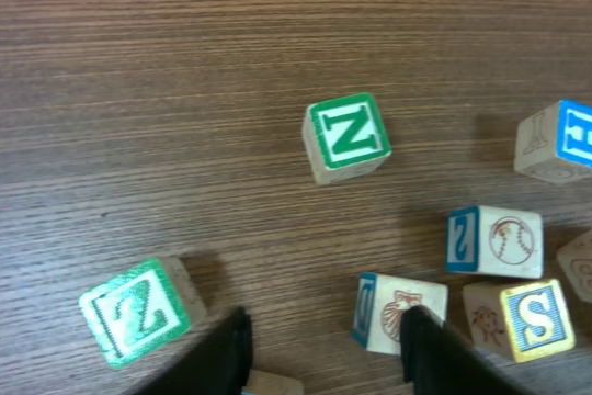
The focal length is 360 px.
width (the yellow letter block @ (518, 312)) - 42 mm
